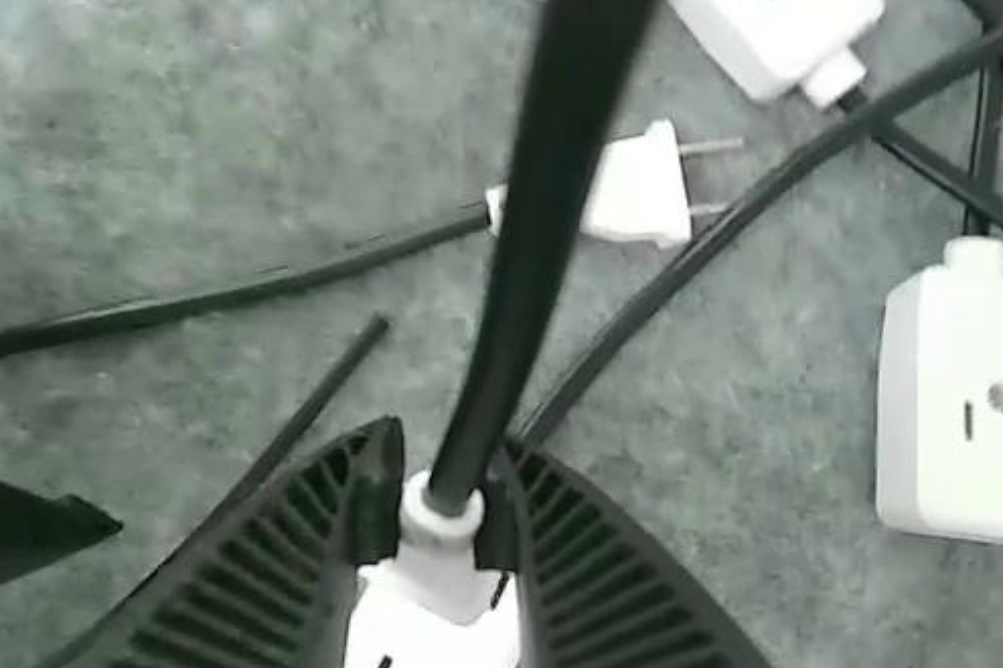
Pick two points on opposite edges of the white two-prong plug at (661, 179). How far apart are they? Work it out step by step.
Physical size: about 2.2 cm
Endpoints: (646, 240), (674, 132)
Size in the image = sqrt((674 - 646)^2 + (240 - 132)^2) = 112 px
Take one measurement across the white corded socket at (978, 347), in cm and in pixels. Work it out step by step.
Physical size: about 5.8 cm
Endpoints: (978, 237), (978, 539)
Size in the image = 539 - 237 = 302 px
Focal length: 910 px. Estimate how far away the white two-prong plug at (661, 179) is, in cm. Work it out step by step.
Depth = focal length * physical size / size in the image = 910 * 2.2 / 112 = 17.9 cm
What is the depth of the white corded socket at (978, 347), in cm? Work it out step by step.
Depth = focal length * physical size / size in the image = 910 * 5.8 / 302 = 17.5 cm
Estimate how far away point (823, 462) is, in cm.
18.5
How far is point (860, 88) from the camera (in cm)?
19.4
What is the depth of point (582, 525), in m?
0.110
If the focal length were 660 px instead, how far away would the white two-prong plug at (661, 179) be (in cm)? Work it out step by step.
Depth = focal length * physical size / size in the image = 660 * 2.2 / 112 = 13.0 cm
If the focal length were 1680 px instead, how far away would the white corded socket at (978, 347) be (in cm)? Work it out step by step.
Depth = focal length * physical size / size in the image = 1680 * 5.8 / 302 = 32.3 cm
